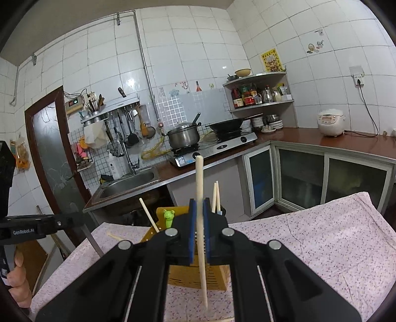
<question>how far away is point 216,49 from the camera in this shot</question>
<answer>About 148.5 cm from the camera.</answer>
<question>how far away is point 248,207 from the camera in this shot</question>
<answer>About 127.3 cm from the camera.</answer>
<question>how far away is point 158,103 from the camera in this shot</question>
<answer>About 137.4 cm from the camera.</answer>
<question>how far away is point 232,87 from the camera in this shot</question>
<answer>About 158.6 cm from the camera.</answer>
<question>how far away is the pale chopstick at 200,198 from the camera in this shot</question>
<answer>About 12.2 cm from the camera.</answer>
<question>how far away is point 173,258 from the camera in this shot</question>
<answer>About 6.6 cm from the camera.</answer>
